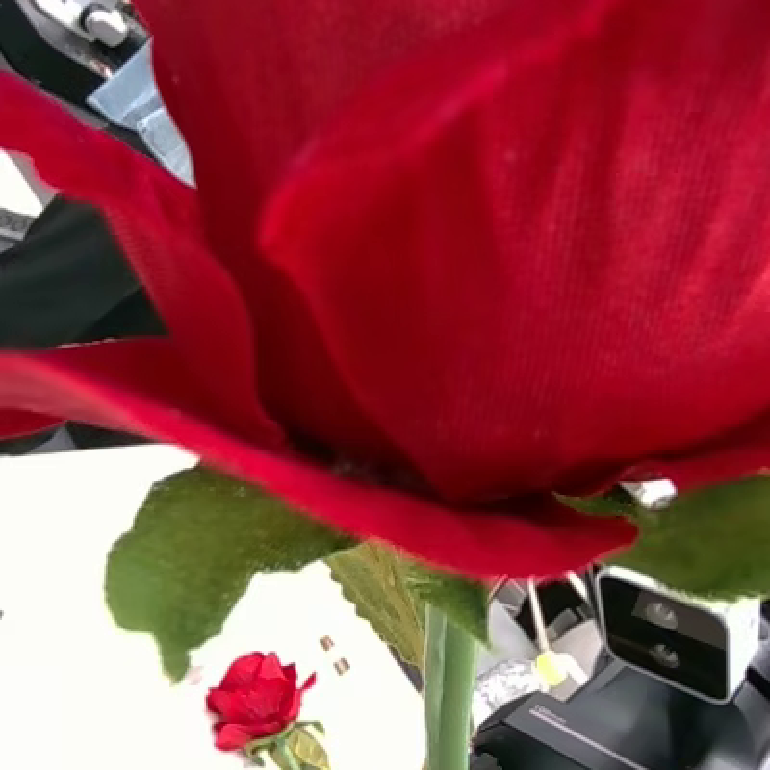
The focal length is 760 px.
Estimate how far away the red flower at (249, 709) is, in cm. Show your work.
Actual span ≈ 7.8 cm
Edges: (229, 749), (277, 657)
Apparent span = √((277 − 229)² + (749 − 657)²) = 104 px
Depth = focal length × actual span / apparent span = 760 × 7.8 / 104 = 57.0 cm
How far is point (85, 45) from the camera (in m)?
3.373
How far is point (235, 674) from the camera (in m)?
0.580
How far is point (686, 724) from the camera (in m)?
0.250
